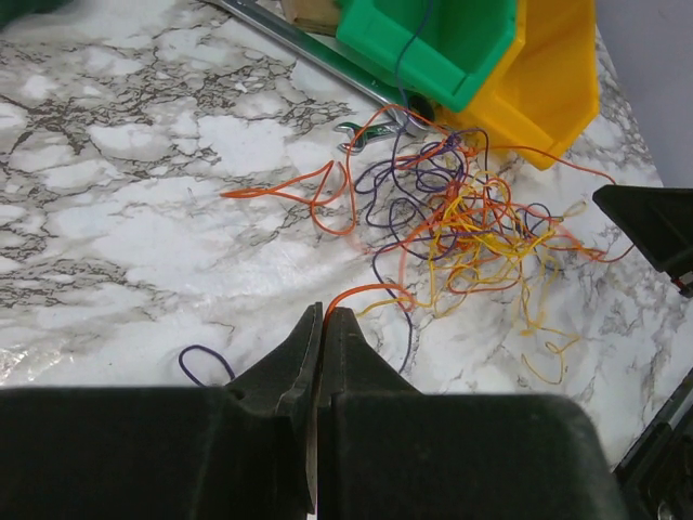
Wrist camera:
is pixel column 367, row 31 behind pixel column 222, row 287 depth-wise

Yes

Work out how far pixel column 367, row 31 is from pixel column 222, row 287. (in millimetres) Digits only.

199

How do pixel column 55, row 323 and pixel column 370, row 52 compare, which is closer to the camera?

pixel column 55, row 323

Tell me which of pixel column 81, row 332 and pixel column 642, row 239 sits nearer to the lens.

pixel column 81, row 332

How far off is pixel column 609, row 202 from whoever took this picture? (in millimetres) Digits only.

325

